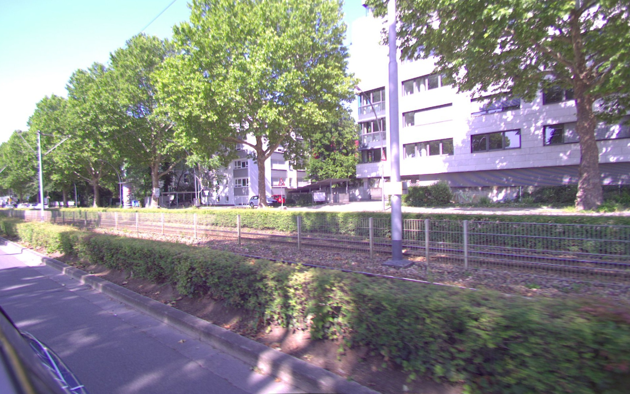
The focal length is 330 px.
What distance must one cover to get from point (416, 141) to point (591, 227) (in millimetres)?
27886

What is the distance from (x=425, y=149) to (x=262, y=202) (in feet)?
58.0

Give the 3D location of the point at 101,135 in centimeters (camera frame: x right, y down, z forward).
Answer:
(-2496, -701, 3913)

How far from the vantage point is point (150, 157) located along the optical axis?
45.9 meters

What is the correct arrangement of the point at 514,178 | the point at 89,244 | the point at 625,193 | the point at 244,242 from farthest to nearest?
the point at 514,178, the point at 625,193, the point at 244,242, the point at 89,244

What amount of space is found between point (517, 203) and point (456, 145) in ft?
37.2

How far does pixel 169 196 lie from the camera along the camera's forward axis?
58.7 metres

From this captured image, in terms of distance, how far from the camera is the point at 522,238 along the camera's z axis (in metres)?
7.95

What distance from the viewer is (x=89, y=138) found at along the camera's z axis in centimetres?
4392

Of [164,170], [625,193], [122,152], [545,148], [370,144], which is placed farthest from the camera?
[164,170]

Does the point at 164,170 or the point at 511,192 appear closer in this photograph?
the point at 511,192

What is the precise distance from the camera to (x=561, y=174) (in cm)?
2638

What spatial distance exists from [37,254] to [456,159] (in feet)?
103

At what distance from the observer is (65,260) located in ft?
27.0

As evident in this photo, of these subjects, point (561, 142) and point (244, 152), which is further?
point (244, 152)

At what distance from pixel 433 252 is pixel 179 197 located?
57323mm

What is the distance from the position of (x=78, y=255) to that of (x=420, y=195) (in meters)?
22.5

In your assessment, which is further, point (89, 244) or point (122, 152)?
point (122, 152)

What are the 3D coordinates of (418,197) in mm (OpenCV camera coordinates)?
(8450, 103, 25609)

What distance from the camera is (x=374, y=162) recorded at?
37.6 meters

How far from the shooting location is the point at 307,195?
3479 cm

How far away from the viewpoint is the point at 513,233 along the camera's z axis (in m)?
8.08

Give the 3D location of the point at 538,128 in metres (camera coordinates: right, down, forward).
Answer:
(18.80, -5.38, 26.89)
